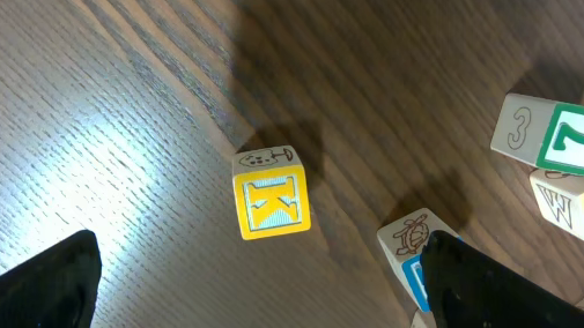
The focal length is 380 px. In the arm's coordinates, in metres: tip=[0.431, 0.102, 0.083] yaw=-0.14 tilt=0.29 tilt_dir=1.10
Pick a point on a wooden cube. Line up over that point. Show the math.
Wooden cube: pixel (270, 181)
Going straight down, the gripper lands at: (241, 177)
Error right in the picture ~ 0.011 m
Error up in the picture ~ -0.001 m
Picture right, in the arm's axes = (cos(yaw), sin(yaw)) = (cos(-0.14), sin(-0.14)) = (0.990, -0.140)
Picture up, in the arm's axes = (-sin(yaw), cos(yaw)) = (0.140, 0.990)
Move = error right * picture right + error up * picture up = 0.011 * (0.990, -0.140) + (-0.001) * (0.140, 0.990) = (0.011, -0.003) m
New position = tip + move = (0.431, 0.102) + (0.011, -0.003) = (0.442, 0.099) m
Length of the move = sqrt(0.011**2 + (-0.003)**2) = 0.011 m
Lined up to begin with (within 0.02 m)? 0.011 < 0.02, so yes
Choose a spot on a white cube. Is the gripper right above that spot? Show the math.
White cube: pixel (403, 236)
Going straight down, the gripper lands at: (241, 177)
Error right in the picture ~ 0.079 m
Error up in the picture ~ -0.037 m
Picture right, in the arm's axes = (cos(yaw), sin(yaw)) = (cos(-0.14), sin(-0.14)) = (0.990, -0.140)
Picture up, in the arm's axes = (-sin(yaw), cos(yaw)) = (0.140, 0.990)
Move = error right * picture right + error up * picture up = 0.079 * (0.990, -0.140) + (-0.037) * (0.140, 0.990) = (0.073, -0.048) m
New position = tip + move = (0.431, 0.102) + (0.073, -0.048) = (0.504, 0.054) m
Length of the move = sqrt(0.073**2 + (-0.048)**2) = 0.087 m
Lined up (within 0.02 m)? 0.087 >= 0.02, so no
